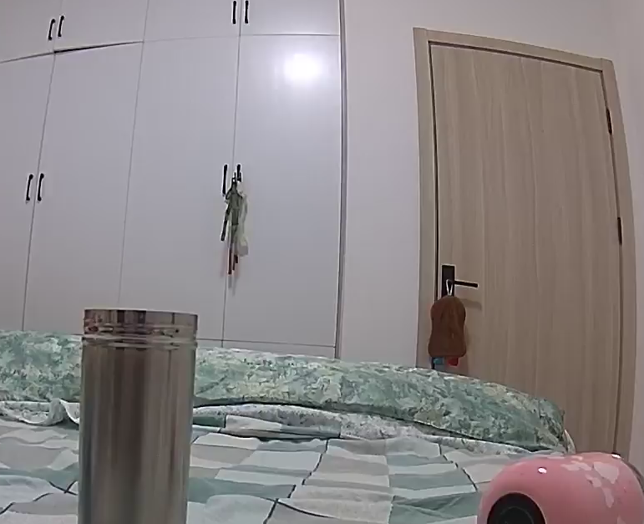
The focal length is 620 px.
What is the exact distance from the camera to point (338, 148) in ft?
8.32

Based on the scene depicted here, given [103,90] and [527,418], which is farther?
[103,90]

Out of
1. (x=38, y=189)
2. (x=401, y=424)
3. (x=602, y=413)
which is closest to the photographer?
(x=401, y=424)

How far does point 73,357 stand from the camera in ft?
4.32

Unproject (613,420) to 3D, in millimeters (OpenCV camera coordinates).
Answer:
(1211, 560, 2288)

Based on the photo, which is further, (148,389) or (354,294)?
(354,294)

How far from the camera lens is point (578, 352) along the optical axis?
2.35 m

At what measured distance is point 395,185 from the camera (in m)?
2.50

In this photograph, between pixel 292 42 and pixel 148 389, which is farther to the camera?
pixel 292 42

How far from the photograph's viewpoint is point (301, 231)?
8.079ft

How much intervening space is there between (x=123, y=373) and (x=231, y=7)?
271.5 cm

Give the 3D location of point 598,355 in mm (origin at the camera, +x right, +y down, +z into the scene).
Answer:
(1135, 311, 2344)

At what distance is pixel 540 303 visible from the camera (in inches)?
94.10

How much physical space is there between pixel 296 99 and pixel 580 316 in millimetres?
1443

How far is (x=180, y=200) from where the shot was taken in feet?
8.22

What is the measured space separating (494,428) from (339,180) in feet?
5.07

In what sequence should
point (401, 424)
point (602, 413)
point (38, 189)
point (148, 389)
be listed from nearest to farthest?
point (148, 389), point (401, 424), point (602, 413), point (38, 189)

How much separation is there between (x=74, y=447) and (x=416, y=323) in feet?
5.75

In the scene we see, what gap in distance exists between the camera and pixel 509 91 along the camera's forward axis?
2.59 meters

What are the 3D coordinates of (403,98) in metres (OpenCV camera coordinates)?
(0.358, -0.705, 2.583)

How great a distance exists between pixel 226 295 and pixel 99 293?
531mm

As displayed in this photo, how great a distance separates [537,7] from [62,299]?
255.6 cm

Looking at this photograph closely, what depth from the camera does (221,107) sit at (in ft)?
8.49
